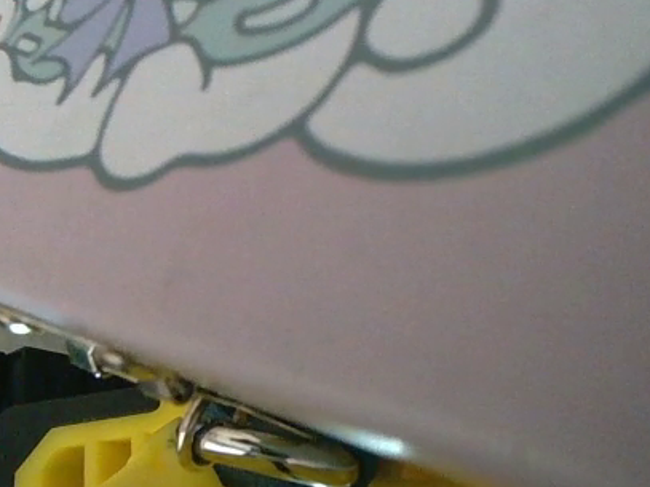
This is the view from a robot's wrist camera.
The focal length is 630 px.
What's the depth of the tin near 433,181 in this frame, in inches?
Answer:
2.0
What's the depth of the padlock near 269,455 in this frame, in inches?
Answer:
3.1
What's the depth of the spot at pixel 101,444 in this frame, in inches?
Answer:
5.2
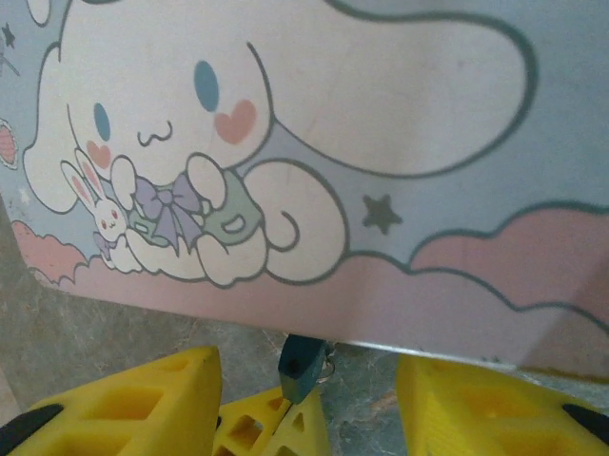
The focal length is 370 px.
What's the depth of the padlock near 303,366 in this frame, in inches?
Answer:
4.7
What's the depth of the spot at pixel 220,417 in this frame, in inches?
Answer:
5.5
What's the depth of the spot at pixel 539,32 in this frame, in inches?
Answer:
1.7
